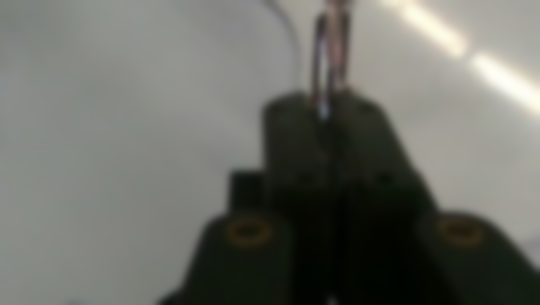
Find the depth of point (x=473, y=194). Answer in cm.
Point (x=473, y=194) sits about 28.6 cm away.

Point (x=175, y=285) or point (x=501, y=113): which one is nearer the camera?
Closer: point (x=501, y=113)

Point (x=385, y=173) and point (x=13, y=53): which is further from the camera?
That would be point (x=13, y=53).

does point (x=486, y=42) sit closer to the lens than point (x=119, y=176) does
yes

